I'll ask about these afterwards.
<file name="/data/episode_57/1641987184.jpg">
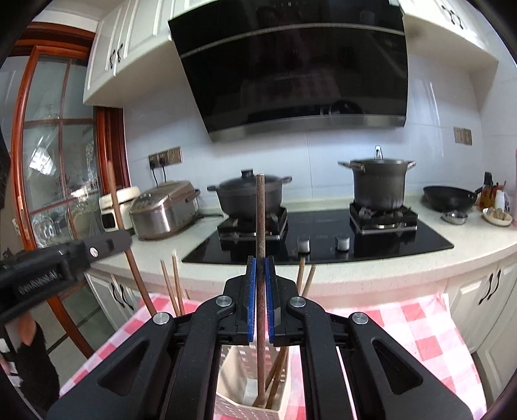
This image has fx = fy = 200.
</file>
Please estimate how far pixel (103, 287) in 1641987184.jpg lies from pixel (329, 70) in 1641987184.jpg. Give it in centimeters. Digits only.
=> 134.0
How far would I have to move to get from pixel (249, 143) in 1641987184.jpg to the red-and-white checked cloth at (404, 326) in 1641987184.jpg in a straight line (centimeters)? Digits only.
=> 94.9
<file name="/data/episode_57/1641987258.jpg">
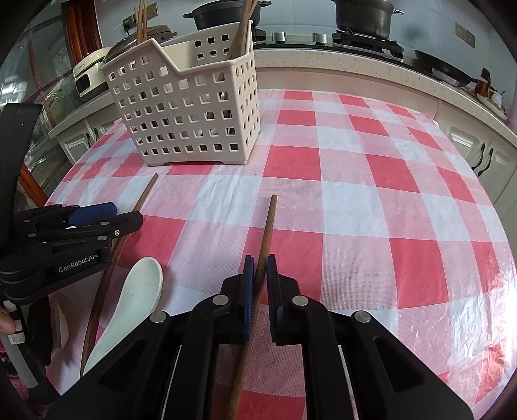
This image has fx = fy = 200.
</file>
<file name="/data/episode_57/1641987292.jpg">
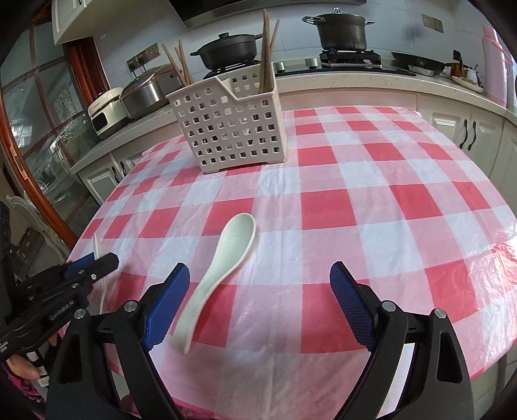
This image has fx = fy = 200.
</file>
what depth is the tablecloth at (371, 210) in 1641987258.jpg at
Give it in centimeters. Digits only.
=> 15.4
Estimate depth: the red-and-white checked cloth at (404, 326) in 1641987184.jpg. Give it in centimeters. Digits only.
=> 29.1
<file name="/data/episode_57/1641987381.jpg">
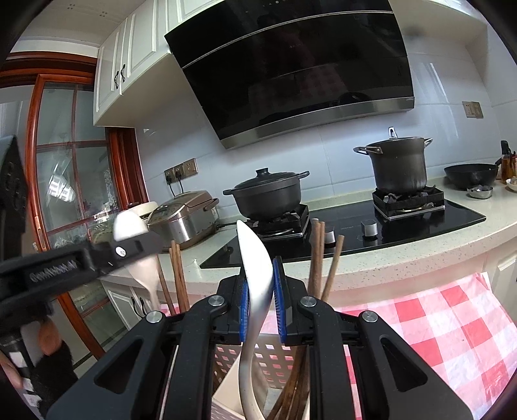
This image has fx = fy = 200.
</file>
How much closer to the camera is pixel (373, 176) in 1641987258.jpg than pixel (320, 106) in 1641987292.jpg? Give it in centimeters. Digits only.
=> 28.8
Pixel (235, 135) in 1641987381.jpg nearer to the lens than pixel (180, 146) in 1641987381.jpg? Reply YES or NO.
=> YES
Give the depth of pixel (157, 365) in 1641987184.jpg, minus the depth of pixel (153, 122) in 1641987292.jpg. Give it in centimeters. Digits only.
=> -48.3
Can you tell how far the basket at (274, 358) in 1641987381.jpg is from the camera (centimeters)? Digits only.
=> 17.0
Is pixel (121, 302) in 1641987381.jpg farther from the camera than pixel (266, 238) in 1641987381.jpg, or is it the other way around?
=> pixel (121, 302) in 1641987381.jpg
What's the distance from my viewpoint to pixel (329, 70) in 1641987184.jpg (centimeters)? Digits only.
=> 57.9
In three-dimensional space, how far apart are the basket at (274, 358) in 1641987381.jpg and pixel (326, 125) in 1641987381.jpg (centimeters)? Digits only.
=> 89.8
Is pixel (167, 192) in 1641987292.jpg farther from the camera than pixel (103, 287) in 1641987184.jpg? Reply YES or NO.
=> NO
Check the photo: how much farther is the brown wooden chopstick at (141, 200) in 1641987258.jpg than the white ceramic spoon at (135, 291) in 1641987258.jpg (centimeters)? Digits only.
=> 7.5
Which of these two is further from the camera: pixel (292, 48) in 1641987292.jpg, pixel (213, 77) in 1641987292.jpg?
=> pixel (292, 48) in 1641987292.jpg
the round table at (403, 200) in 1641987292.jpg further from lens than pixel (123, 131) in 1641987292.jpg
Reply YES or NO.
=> NO
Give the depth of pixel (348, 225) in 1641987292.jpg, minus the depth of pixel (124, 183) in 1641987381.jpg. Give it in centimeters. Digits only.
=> -98.7
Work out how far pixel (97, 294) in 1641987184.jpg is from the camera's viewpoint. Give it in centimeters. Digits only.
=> 74.0
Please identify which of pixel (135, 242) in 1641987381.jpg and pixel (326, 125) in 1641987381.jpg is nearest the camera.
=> pixel (135, 242) in 1641987381.jpg
